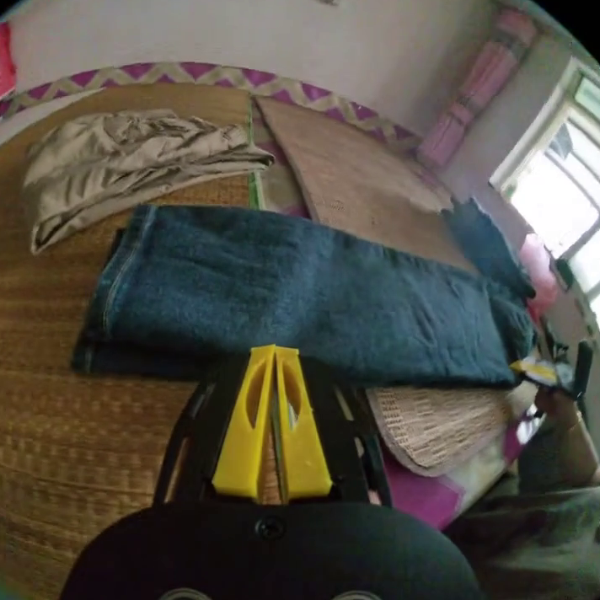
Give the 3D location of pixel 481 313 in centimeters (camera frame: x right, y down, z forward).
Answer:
(43.1, 1.3, 48.2)

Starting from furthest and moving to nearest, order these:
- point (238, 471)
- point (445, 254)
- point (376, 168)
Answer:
point (376, 168) → point (445, 254) → point (238, 471)

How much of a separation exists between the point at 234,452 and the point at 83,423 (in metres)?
0.15

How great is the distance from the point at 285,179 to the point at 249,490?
0.53m

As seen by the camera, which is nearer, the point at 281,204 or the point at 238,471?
the point at 238,471

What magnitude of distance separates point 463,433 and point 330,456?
324 mm

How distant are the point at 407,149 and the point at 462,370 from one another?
2022mm

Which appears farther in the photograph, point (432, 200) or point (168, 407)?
point (432, 200)

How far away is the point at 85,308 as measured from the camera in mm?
161

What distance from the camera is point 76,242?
0.19 m

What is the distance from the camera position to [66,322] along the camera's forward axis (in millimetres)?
146

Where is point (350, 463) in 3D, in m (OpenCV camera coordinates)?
(0.017, 0.048, 0.060)

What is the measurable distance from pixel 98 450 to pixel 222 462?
13.7 cm

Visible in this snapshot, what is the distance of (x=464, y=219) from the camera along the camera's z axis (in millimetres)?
727

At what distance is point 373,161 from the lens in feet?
3.03

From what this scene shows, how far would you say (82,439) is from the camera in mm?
104

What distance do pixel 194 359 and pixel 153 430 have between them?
0.06m

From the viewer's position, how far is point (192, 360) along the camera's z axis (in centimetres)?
17.0

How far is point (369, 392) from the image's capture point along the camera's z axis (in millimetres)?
237

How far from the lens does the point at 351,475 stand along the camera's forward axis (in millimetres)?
57

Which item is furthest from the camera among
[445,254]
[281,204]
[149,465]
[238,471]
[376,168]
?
[376,168]

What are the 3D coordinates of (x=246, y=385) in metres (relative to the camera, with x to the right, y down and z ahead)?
(-0.021, 0.034, 0.090)

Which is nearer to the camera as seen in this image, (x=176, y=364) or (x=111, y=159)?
(x=176, y=364)
